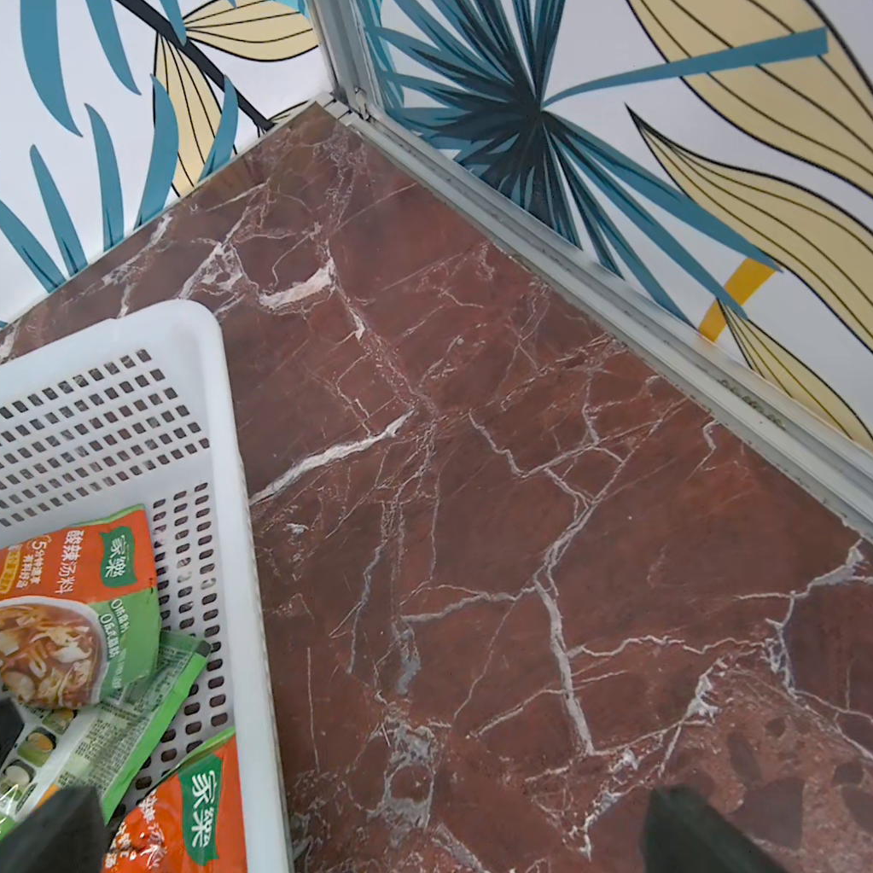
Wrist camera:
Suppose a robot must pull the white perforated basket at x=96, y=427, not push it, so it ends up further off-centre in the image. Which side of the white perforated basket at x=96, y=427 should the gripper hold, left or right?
left
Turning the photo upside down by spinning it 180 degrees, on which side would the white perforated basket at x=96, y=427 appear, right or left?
right
